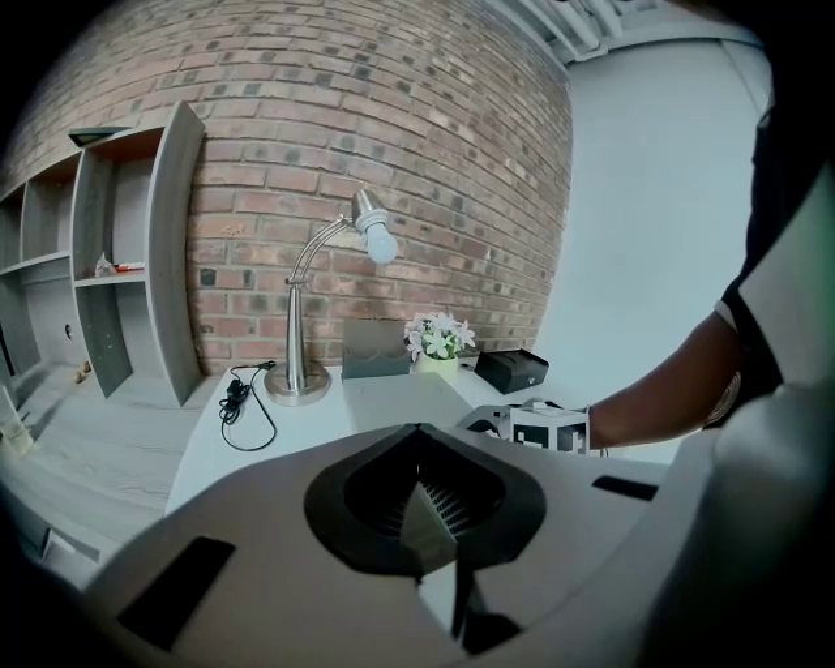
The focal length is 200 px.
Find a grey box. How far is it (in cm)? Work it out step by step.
Location: (375, 351)
Opposite edges: (343, 349), (406, 349)
Span in the image = 406 - 343 = 63 px
Actual span: about 15.9 cm
Distance from the camera = focal length * actual span / span in the image = 200 * 15.9 / 63 = 50.5 cm
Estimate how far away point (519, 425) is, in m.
0.186
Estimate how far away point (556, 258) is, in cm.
85.3
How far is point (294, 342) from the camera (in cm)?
37.4
